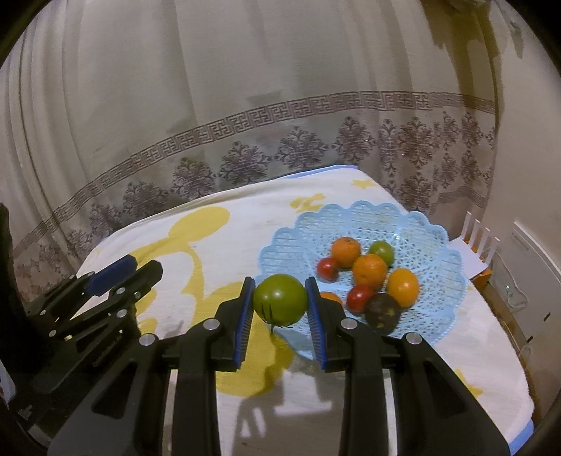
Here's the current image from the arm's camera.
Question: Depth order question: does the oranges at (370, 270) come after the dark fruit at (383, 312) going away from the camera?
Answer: Yes

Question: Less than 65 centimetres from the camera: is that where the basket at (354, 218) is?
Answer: Yes

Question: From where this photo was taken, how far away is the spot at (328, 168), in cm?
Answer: 52.4 centimetres

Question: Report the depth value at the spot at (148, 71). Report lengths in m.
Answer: 0.353 metres

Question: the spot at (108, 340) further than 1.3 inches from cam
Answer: Yes

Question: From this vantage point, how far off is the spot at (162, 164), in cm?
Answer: 50.6 centimetres

